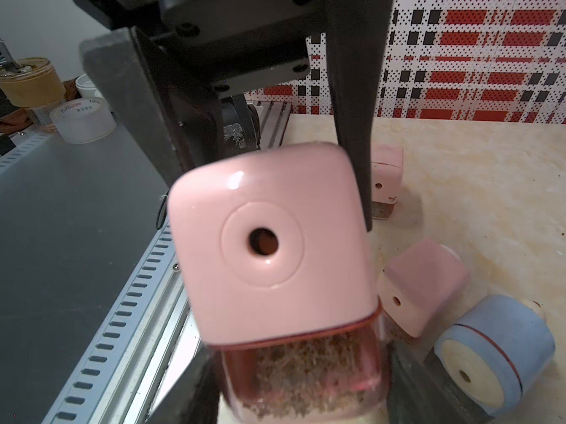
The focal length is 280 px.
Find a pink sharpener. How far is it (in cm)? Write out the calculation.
Pixel: (424, 275)
Edge pixels: (389, 316), (448, 248)
Span in pixels = sqrt((448 - 389)**2 + (316 - 248)**2) = 90 px
Real span ~ 8.1 cm
Depth = focal length * real span / span in pixels = 280 * 8.1 / 90 = 25.2 cm
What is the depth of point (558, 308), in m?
0.309
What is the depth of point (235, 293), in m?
0.076
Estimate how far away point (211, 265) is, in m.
0.075
